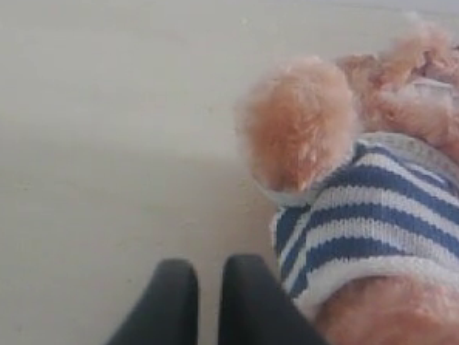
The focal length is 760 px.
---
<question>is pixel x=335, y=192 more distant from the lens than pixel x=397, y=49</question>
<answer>no</answer>
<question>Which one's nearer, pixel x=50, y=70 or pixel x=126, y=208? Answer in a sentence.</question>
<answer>Of pixel x=126, y=208 and pixel x=50, y=70, the one nearer the lens is pixel x=126, y=208.</answer>
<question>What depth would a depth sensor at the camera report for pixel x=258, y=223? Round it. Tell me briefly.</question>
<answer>The image puts pixel x=258, y=223 at a depth of 43cm.</answer>
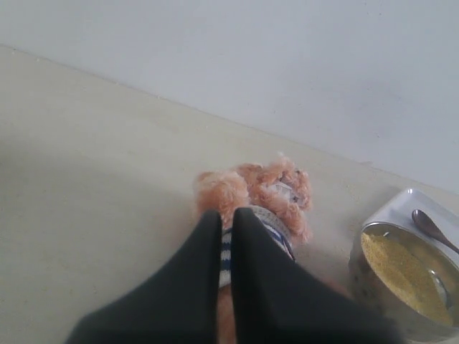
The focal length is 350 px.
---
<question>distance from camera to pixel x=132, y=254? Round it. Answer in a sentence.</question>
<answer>From where the picture was taken, pixel x=132, y=254 is about 37cm away.</answer>
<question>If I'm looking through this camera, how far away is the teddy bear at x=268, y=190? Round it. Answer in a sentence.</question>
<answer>The distance between the lens and the teddy bear at x=268, y=190 is 37cm.</answer>
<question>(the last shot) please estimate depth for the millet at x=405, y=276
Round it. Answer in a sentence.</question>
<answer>The estimated depth of the millet at x=405, y=276 from the camera is 42cm.</answer>
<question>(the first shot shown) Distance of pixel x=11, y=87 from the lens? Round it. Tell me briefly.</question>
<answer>By my estimate, pixel x=11, y=87 is 52cm from the camera.</answer>
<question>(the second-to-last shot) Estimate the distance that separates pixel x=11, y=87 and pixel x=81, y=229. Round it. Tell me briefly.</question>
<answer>A string stretched from pixel x=11, y=87 to pixel x=81, y=229 would measure 16cm.</answer>
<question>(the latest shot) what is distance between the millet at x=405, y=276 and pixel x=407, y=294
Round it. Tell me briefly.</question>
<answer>The millet at x=405, y=276 and pixel x=407, y=294 are 3cm apart.</answer>
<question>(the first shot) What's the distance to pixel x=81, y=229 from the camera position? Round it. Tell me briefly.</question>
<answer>The z-distance from the camera to pixel x=81, y=229 is 41cm.</answer>
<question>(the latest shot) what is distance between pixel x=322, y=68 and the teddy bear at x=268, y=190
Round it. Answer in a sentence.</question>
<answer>The distance of pixel x=322, y=68 from the teddy bear at x=268, y=190 is about 36cm.</answer>
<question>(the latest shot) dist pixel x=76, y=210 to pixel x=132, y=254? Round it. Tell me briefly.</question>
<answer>The 3D distance between pixel x=76, y=210 and pixel x=132, y=254 comes to 8cm.</answer>
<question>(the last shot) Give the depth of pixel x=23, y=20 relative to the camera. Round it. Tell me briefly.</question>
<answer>The range from the camera to pixel x=23, y=20 is 63cm.</answer>
